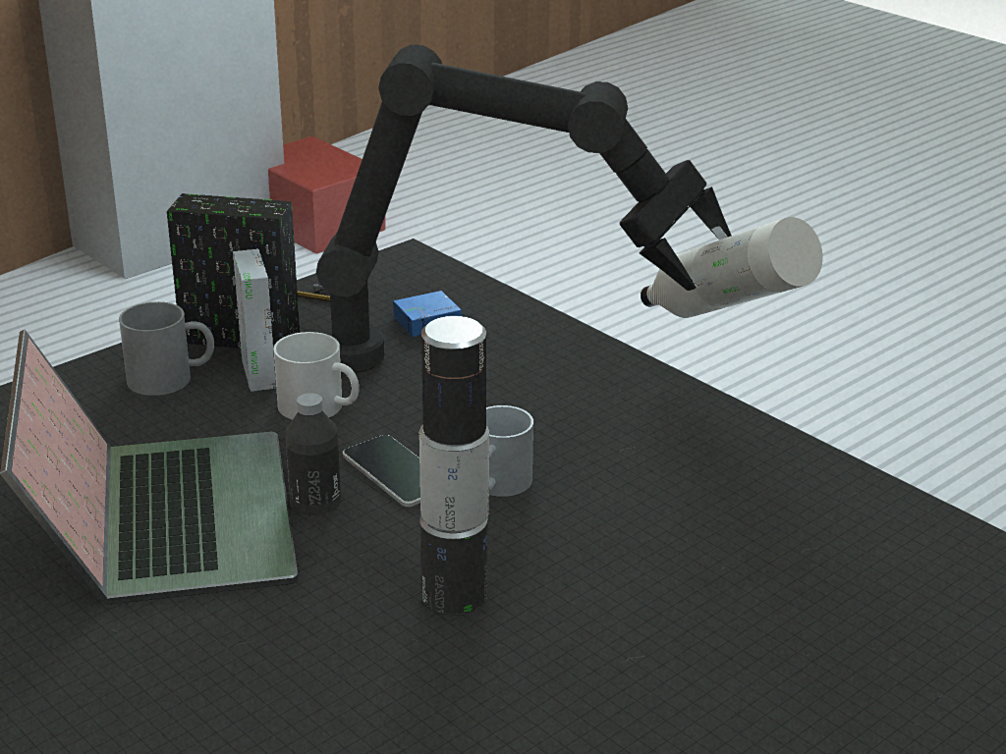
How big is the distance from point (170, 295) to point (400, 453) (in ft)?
8.602

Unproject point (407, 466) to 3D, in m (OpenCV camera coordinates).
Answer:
(-0.121, 0.113, 2.005)

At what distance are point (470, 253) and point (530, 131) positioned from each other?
3.413ft

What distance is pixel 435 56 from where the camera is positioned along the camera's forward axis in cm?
205.8

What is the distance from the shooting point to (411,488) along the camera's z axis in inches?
77.26

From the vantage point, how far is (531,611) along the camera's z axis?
1766mm

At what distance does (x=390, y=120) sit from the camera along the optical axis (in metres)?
2.050

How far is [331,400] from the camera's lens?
2115 mm

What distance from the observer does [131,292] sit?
4519mm

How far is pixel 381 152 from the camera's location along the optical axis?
207.3cm

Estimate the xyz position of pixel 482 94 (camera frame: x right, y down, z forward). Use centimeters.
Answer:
(-2.6, -35.8, 202.1)

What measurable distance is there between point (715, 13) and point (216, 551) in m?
5.507

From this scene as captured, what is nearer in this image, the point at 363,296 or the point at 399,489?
the point at 399,489

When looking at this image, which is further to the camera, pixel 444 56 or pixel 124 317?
pixel 444 56

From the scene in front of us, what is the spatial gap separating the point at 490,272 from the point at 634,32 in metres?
2.368

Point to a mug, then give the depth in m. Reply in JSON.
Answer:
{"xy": [510, 450], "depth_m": 1.932}

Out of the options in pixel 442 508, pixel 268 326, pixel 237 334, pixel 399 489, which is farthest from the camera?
pixel 237 334

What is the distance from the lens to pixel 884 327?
14.336ft
